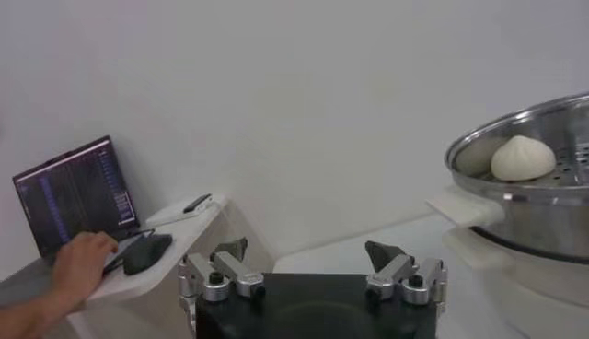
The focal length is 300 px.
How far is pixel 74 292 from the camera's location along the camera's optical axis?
471 mm

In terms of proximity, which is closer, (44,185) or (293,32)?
(293,32)

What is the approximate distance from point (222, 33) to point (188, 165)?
32.7cm

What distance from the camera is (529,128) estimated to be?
437mm

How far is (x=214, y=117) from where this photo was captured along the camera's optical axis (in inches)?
28.54

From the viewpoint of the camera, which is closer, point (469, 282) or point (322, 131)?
point (469, 282)

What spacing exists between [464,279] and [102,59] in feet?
2.96

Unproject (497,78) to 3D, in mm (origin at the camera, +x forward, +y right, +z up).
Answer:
(597, 401, 183)

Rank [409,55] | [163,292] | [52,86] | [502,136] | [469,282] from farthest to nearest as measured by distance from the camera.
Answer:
[163,292], [52,86], [409,55], [469,282], [502,136]

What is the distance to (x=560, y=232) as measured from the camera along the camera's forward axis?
0.26 meters

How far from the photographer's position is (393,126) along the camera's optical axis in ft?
2.18

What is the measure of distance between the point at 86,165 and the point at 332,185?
641 millimetres

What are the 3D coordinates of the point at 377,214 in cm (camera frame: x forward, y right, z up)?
(72.5, 19.6, -10.3)

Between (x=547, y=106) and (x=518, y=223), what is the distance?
0.25 metres

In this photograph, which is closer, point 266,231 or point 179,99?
point 179,99

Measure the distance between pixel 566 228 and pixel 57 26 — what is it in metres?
1.02

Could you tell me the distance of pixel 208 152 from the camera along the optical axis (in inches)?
29.64

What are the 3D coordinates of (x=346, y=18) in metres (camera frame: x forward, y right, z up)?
(0.617, 0.104, 0.311)

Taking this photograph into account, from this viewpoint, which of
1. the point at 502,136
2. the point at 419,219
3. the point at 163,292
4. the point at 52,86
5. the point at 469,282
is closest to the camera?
the point at 502,136

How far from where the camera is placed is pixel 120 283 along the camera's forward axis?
485 mm

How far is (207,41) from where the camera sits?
67.8 centimetres

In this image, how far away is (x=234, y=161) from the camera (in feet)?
2.46

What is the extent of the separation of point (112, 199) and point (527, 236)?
86.0cm
